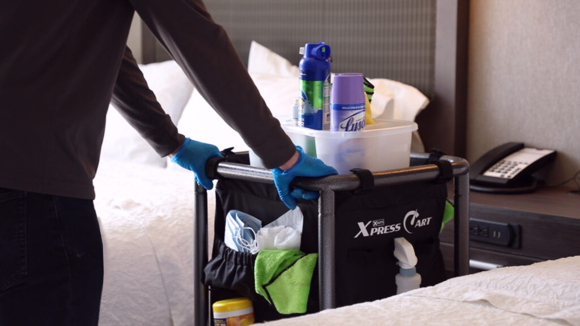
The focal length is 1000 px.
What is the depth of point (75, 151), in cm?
178.6
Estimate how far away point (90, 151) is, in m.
1.834
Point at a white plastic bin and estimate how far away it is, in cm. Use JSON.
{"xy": [357, 146], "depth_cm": 203.3}
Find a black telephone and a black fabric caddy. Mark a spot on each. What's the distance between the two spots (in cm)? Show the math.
Black telephone: pixel (508, 168), depth ≈ 270.6 cm
Black fabric caddy: pixel (351, 245), depth ≈ 197.0 cm
Difference across the image ≈ 49.3 cm
Depth difference = 270.6 − 197.0 = 73.6 cm
Total distance = √(difference across the image² + depth difference²) = √(49.3² + 73.6²) = 88.6 cm
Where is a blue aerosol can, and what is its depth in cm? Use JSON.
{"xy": [315, 86], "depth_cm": 202.5}
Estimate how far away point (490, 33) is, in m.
2.871
